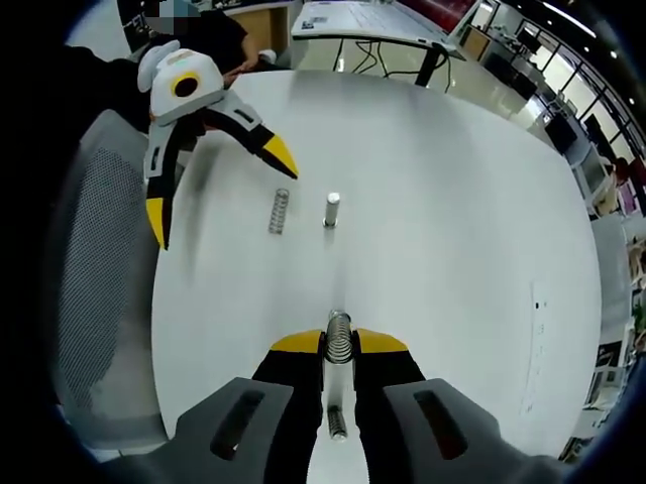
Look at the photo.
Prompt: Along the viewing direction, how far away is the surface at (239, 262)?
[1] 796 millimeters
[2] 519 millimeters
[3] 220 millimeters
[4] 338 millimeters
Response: [3]

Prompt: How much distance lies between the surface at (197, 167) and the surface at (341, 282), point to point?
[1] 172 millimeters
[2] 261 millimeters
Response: [2]

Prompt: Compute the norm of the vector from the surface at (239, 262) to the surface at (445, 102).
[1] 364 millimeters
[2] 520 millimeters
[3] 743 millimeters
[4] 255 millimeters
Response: [2]

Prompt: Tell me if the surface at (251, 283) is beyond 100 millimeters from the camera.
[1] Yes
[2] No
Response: [1]

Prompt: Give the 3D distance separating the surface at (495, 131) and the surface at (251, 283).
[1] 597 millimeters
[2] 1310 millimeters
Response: [1]

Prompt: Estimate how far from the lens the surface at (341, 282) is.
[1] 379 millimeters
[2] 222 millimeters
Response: [2]

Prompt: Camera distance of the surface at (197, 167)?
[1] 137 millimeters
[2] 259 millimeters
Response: [2]

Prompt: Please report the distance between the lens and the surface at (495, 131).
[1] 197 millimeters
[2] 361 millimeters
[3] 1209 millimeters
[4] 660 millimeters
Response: [2]

